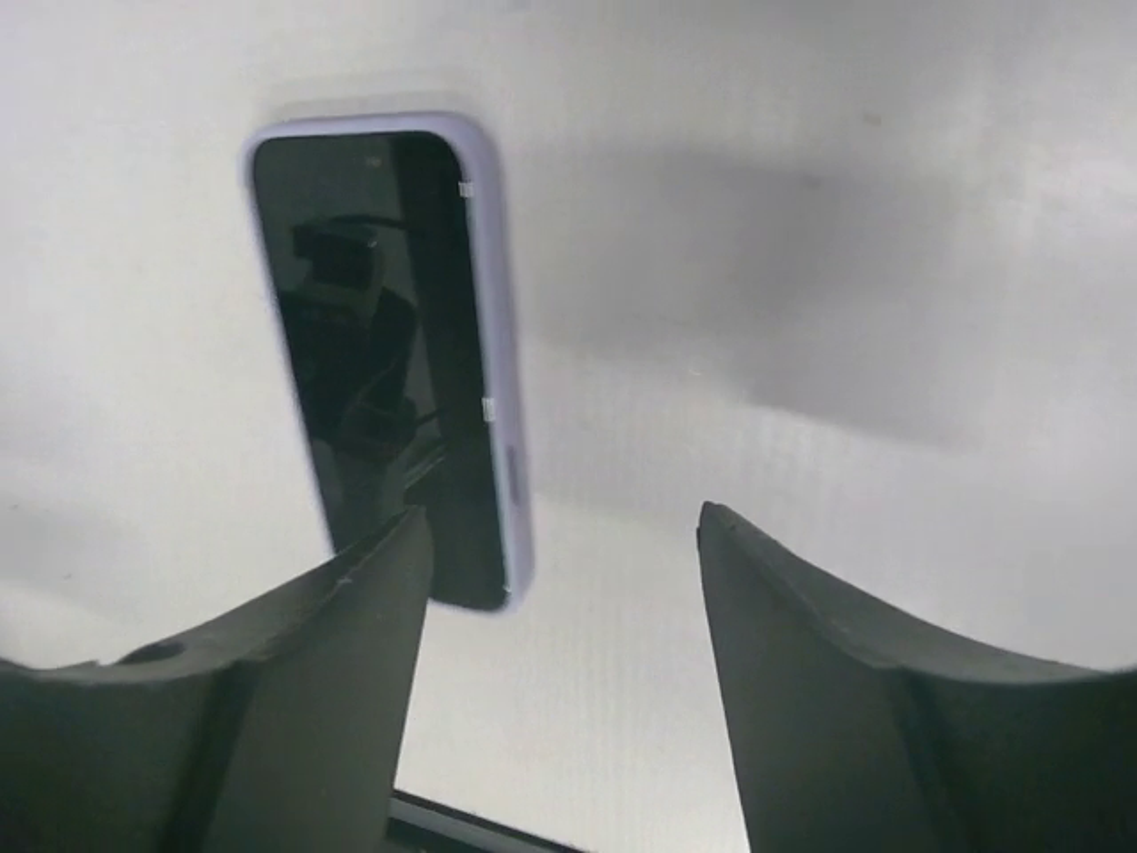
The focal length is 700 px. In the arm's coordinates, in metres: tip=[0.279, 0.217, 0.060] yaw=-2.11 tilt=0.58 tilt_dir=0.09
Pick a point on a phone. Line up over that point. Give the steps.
Phone: at (377, 208)
Spot straight below the gripper: (629, 431)
Offset right in the picture ≈ -0.066 m
Offset up in the picture ≈ 0.057 m
Picture right, in the arm's axes = (cos(yaw), sin(yaw)) = (cos(-2.11), sin(-2.11)) = (-0.513, -0.858)
Picture up, in the arm's axes = (-sin(yaw), cos(yaw)) = (0.858, -0.513)
Move = offset right · picture right + offset up · picture up = -0.066 · (-0.513, -0.858) + 0.057 · (0.858, -0.513) = (0.083, 0.027) m
New position = tip + move = (0.279, 0.217) + (0.083, 0.027) = (0.362, 0.244) m
Distance to move = √(0.083² + 0.027²) = 0.087 m
Lined up to begin with (within 0.02 m)? 0.087 ≥ 0.02, so no
